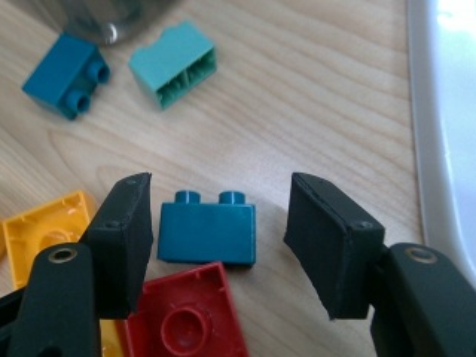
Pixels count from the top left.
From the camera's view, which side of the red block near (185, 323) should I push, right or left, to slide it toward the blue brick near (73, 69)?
Right.
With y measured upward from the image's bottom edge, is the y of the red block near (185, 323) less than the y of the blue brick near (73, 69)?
Yes.
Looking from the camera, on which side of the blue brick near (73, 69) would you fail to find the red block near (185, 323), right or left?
Left.
